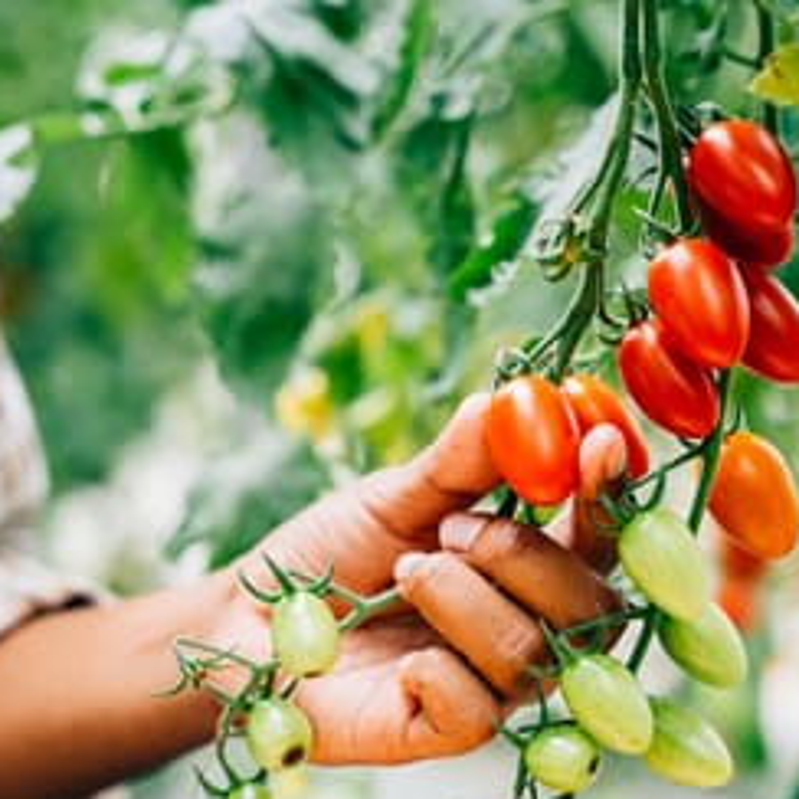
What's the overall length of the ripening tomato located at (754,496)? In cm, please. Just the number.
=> 3.9
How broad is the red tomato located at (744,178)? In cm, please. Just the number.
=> 2.8
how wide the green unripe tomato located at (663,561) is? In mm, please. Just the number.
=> 21
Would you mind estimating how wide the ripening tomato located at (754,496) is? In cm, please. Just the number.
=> 2.7
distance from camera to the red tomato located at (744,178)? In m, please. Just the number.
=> 0.776
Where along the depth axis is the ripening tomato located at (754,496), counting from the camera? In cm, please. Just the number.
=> 80.7
